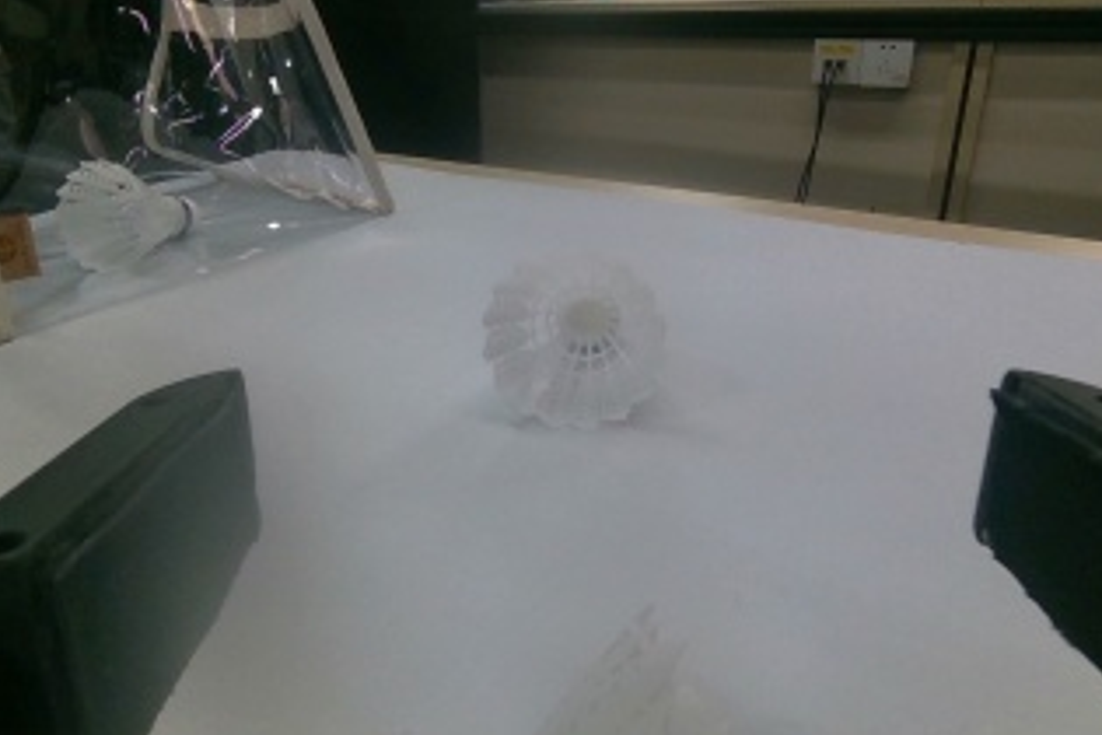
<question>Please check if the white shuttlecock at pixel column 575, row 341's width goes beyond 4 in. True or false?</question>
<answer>false</answer>
